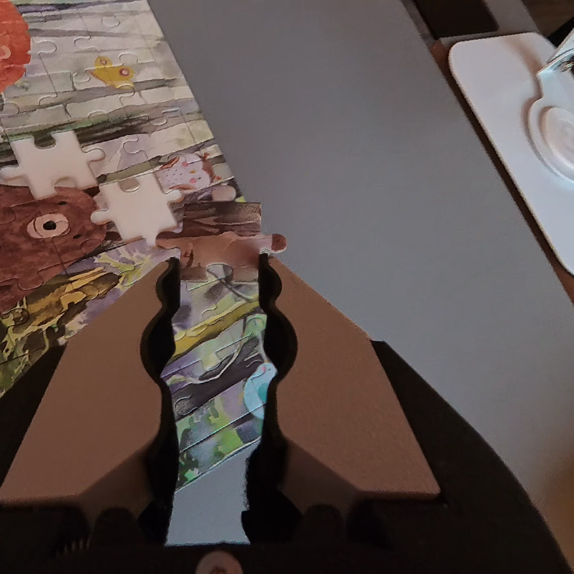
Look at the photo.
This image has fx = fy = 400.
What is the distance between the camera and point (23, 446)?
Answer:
63 millimetres
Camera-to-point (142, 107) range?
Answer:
220 millimetres
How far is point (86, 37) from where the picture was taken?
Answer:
217 millimetres
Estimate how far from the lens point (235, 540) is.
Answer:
177 millimetres
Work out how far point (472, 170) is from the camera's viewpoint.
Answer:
343 millimetres
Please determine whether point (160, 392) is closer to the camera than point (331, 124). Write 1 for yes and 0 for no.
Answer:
1
